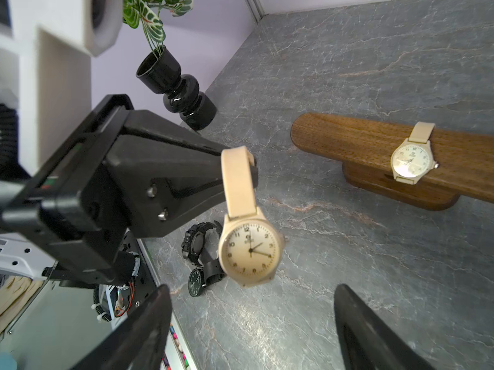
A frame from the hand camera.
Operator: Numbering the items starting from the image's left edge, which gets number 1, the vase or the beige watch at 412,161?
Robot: The vase
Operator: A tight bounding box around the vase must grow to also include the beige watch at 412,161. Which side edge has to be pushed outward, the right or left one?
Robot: Right
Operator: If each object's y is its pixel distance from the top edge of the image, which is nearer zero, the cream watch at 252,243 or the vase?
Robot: The vase
